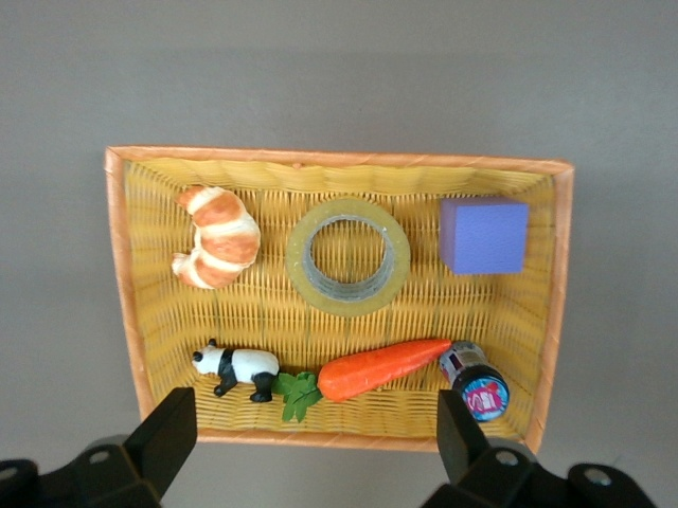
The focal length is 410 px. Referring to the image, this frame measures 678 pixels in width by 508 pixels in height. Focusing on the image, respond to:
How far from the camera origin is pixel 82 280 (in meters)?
0.436

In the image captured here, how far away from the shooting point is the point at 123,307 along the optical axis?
371mm

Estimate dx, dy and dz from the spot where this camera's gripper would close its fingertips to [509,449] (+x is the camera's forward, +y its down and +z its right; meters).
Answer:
(-0.057, -0.012, 0.054)

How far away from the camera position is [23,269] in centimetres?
43.4

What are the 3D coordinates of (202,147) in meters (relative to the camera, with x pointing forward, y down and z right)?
(0.343, -0.093, -0.117)

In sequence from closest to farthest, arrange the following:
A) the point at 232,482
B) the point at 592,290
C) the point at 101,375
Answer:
the point at 592,290 → the point at 101,375 → the point at 232,482

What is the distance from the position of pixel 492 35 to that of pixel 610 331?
33.1 centimetres

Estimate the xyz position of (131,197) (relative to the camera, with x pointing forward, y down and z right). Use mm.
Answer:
(366, -55, -189)

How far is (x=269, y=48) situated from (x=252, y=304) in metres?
0.252

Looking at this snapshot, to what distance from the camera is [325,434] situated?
403 mm

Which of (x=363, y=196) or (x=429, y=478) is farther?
(x=429, y=478)

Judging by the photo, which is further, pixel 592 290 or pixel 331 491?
pixel 331 491

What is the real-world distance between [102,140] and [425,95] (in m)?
0.319

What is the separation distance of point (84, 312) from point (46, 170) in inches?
6.01

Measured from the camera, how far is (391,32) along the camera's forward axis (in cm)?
37.7

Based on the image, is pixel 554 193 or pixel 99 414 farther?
pixel 99 414

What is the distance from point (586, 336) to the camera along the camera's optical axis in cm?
44.4

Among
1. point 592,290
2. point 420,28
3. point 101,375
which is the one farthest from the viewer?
point 101,375

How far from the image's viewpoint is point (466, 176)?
0.359 m

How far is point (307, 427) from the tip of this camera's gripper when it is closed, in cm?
26.8

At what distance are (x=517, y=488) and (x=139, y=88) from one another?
436mm

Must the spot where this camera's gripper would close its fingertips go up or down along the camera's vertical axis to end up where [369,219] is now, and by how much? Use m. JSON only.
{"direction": "up", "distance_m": 0.096}

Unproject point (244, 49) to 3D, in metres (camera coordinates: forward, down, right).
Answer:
(0.381, -0.196, -0.092)

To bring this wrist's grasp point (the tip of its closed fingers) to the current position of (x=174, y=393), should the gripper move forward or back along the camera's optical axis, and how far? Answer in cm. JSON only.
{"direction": "back", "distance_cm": 2.2}

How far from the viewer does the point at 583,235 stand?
0.418 m

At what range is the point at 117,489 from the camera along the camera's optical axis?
0.087 meters

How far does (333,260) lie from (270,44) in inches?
8.42
